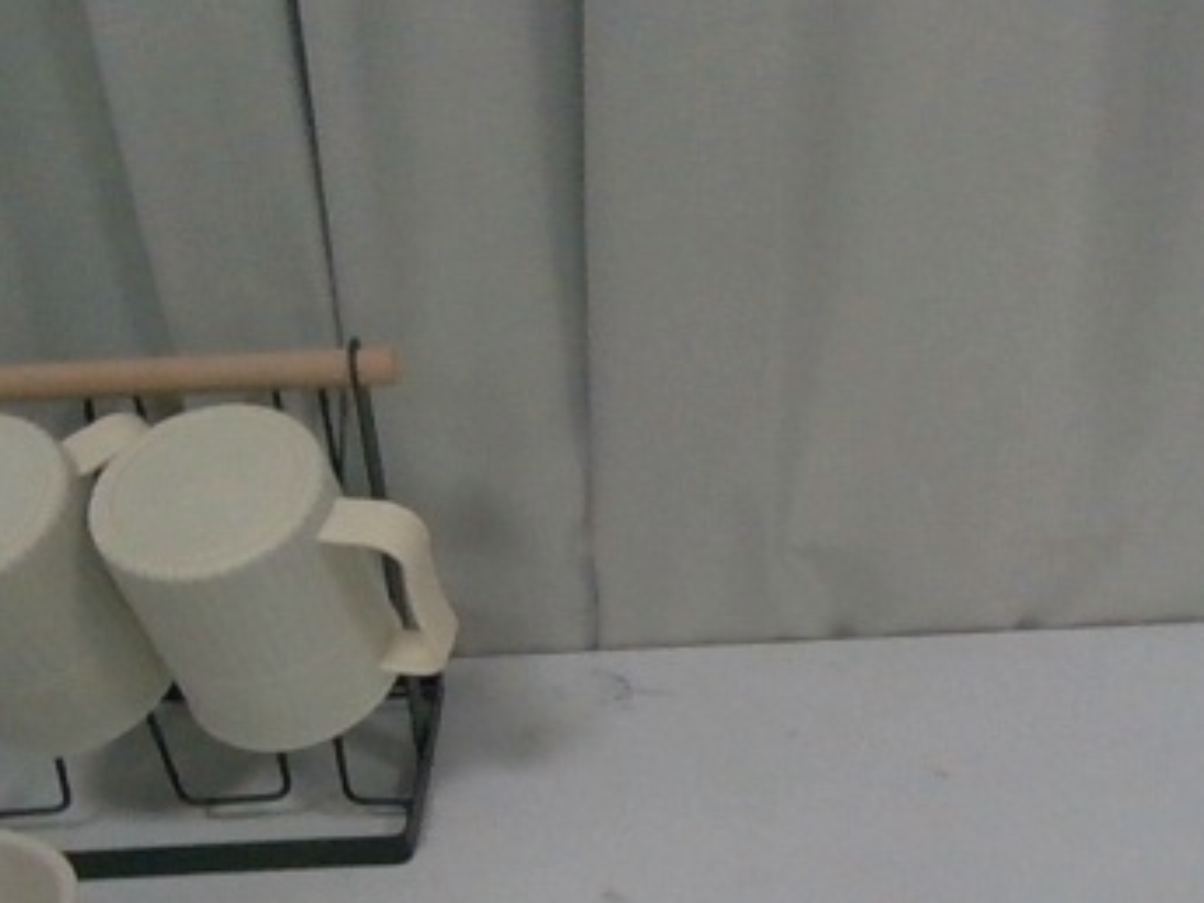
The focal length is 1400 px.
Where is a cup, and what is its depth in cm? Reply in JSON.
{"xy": [232, 544], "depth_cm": 42.2}
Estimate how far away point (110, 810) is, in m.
0.543
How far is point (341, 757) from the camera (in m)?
0.532
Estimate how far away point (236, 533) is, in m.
0.423
